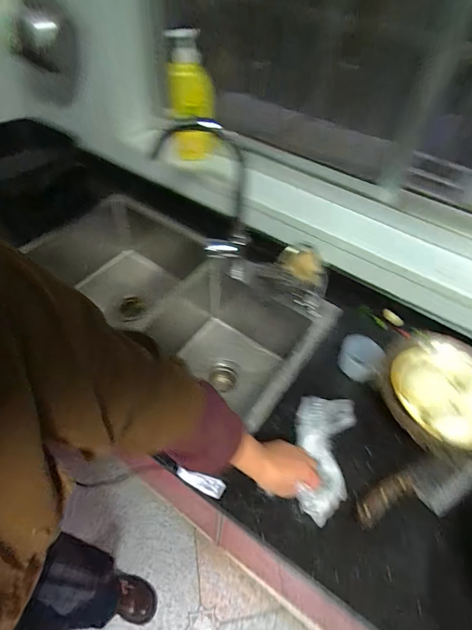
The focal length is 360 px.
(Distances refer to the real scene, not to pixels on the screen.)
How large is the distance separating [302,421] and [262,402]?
8.6 centimetres

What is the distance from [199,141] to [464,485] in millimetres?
910

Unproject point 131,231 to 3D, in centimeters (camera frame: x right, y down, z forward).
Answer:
(-32.3, -25.8, 110.7)

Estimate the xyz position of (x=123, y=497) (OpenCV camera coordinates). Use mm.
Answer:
(-370, 603, 1176)

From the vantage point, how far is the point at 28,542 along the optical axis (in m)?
0.242

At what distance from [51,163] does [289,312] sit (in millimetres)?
842

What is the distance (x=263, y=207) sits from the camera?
862 millimetres

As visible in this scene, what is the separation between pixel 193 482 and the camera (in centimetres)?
46.3

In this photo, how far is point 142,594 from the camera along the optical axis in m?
1.051

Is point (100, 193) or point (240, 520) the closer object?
point (240, 520)

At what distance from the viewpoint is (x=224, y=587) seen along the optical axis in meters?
1.069

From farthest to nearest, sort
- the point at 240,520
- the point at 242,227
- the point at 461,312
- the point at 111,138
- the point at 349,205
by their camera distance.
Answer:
the point at 111,138
the point at 242,227
the point at 349,205
the point at 461,312
the point at 240,520

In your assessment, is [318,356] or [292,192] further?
[292,192]

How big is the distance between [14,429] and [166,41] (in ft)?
2.928

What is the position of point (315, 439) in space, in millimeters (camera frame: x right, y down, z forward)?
(137, 213, 611)

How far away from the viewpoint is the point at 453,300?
73.6 cm

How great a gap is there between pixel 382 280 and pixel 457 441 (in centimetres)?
35.7

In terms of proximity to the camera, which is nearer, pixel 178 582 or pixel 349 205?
pixel 349 205

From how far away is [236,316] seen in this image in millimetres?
978

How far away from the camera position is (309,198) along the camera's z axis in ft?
2.932

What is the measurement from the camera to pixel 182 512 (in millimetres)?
1123

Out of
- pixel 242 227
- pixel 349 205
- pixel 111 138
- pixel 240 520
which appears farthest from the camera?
pixel 111 138
